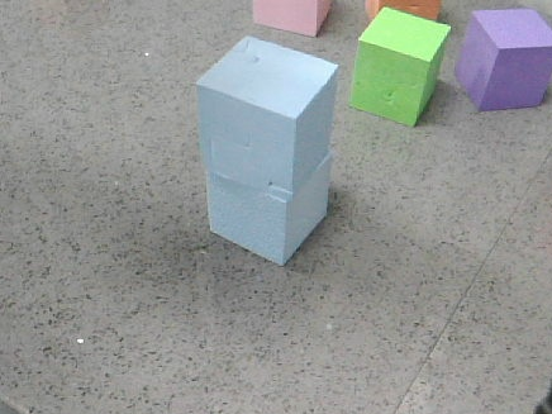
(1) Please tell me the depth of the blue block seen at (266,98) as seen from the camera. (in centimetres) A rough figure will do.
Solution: 34 cm.
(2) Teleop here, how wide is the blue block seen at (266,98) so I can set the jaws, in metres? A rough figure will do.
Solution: 0.08 m.
